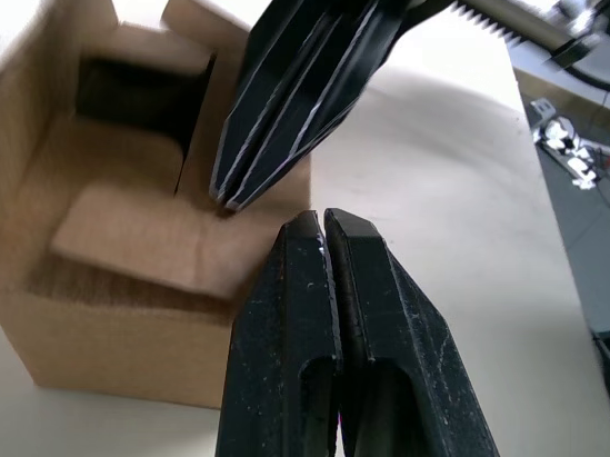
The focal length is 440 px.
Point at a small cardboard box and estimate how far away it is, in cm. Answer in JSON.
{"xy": [113, 274], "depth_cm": 8.9}
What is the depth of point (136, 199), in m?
0.094
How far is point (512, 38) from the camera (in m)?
0.112
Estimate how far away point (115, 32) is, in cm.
12.2
